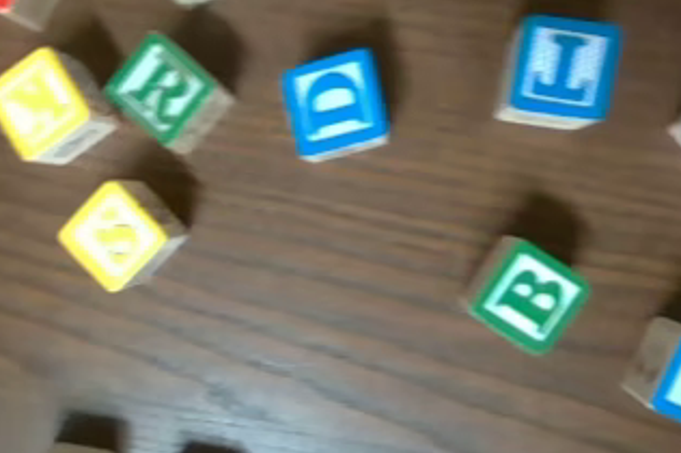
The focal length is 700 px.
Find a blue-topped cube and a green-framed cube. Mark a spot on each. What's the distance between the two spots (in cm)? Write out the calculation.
Blue-topped cube: at (335, 104), depth ~ 23.6 cm
Green-framed cube: at (169, 93), depth ~ 24.3 cm
Difference across the image ~ 5.7 cm
Depth difference = 24.3 - 23.6 = 0.7 cm
Straight-line distance = sqrt(difference across the image**2 + depth difference**2) = sqrt(5.7**2 + 0.7**2) = 5.7 cm
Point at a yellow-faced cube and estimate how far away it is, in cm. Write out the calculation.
Location: (126, 234)
Edge pixels: (87, 270), (158, 199)
Apparent span = sqrt((158 - 87)**2 + (270 - 199)**2) = 100 px
Real span ~ 3.8 cm
Distance = focal length * real span / apparent span = 700 * 3.8 / 100 = 26.6 cm
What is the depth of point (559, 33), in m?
0.223
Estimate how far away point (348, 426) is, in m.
0.284
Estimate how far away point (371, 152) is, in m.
0.266
